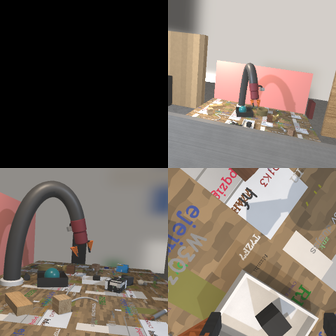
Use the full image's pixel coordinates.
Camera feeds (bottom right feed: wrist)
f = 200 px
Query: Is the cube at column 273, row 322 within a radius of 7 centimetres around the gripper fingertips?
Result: no
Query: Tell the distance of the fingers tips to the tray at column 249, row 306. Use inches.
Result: About 5.2 inches from the tray at column 249, row 306.
